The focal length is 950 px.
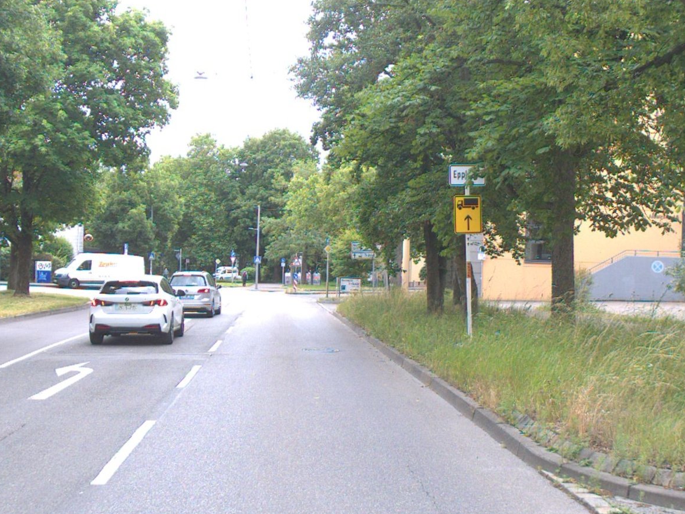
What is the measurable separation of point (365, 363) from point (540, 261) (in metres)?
36.1

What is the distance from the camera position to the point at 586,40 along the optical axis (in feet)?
40.7

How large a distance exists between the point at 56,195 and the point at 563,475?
3508cm

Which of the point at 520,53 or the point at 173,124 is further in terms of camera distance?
the point at 173,124

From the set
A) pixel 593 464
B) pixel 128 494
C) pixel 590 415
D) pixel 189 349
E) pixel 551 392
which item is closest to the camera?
pixel 128 494

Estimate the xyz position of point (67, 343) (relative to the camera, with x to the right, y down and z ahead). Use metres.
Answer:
(-6.12, 1.83, 20.88)

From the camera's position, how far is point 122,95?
41.6 m

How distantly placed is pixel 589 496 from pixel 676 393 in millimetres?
2321

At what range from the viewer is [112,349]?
19.4 metres

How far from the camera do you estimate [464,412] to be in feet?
36.3

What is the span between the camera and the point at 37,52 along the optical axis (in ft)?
69.1

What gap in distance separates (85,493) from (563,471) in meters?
3.62

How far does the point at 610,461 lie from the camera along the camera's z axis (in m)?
7.18

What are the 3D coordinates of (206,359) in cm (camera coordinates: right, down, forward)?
(-249, 178, 1726)

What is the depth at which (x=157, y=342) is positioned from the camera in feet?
64.9

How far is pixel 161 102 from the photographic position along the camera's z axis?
134ft

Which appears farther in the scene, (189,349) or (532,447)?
(189,349)

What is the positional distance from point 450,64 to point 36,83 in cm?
982

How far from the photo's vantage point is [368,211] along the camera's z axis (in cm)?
2665

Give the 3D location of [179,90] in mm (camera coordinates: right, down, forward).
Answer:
(-7292, -7067, 42230)

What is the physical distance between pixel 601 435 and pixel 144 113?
3511 cm

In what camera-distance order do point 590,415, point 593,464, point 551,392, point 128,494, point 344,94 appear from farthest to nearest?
point 344,94 > point 551,392 > point 590,415 > point 593,464 > point 128,494

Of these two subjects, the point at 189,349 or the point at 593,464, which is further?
the point at 189,349
